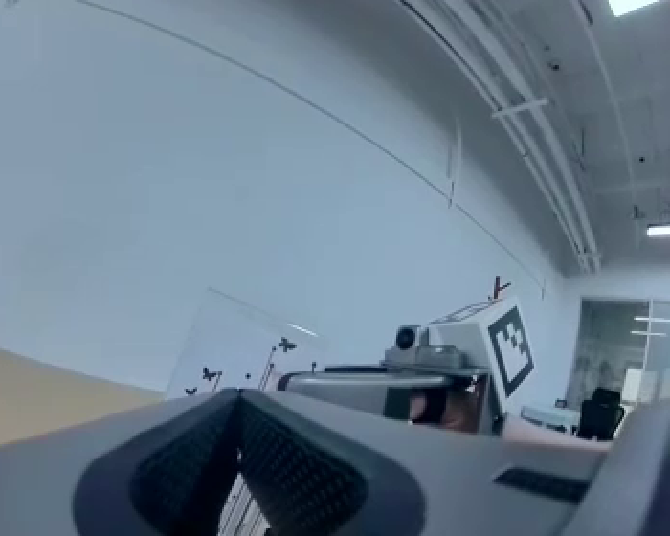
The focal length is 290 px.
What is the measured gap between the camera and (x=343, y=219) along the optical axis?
1349 mm

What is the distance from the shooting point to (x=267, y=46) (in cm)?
108.1

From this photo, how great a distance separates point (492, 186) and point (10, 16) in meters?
3.196

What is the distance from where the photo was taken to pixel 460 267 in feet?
6.658

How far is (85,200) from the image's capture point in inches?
26.29

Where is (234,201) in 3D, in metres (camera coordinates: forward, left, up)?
(1.010, 0.364, 0.248)

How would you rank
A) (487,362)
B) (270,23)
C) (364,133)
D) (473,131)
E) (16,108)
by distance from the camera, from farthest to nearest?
(473,131)
(364,133)
(270,23)
(16,108)
(487,362)

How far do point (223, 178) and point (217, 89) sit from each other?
38.2 cm

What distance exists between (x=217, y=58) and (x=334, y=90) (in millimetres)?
603

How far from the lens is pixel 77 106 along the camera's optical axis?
0.616 metres

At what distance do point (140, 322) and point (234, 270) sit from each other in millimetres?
388

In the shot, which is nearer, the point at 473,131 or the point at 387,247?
the point at 387,247

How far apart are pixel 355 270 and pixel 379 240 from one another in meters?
0.226

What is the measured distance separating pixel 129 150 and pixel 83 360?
0.750m

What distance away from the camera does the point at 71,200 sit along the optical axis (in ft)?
2.097

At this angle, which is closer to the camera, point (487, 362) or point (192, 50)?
point (487, 362)

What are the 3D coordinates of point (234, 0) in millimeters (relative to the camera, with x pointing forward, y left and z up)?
(970, 363, 1241)

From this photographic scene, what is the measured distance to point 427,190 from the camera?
1780mm

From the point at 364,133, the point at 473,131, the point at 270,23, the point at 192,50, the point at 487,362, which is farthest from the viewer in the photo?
the point at 473,131

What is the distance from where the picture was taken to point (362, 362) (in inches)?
57.59

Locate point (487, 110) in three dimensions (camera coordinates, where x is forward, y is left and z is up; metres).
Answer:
(2.490, -1.476, 1.378)

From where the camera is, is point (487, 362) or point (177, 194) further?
point (177, 194)

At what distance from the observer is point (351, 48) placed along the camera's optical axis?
141.4 cm
